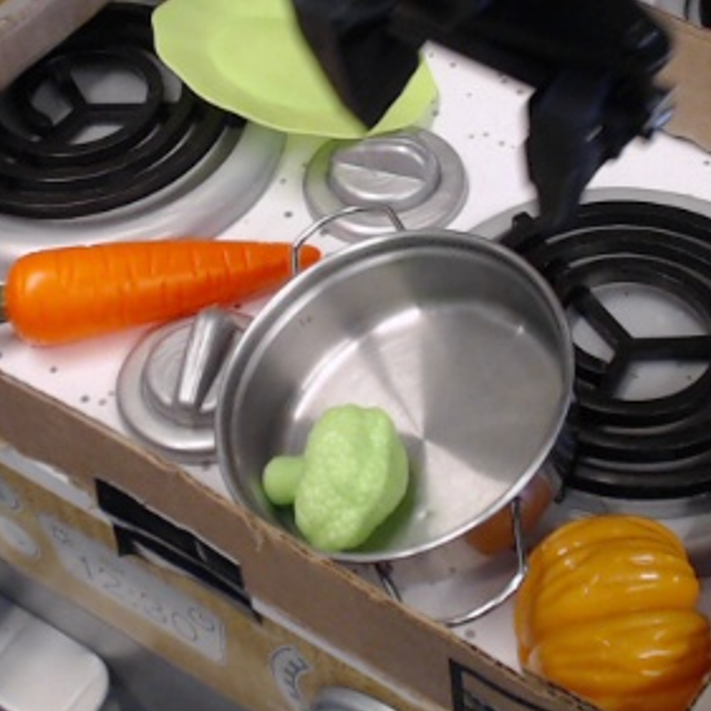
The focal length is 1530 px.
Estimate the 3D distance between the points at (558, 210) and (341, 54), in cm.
6.1
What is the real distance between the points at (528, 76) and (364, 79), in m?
0.05
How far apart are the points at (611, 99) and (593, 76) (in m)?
0.008
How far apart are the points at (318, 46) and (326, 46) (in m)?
0.003
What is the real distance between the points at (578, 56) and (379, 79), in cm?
8.2
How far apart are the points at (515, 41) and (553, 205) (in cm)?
4.2
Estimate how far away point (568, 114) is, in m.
0.31
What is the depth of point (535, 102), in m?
0.32
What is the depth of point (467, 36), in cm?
32.9
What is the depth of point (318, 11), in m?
0.34
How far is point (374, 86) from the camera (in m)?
0.37
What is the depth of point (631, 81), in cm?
30.7
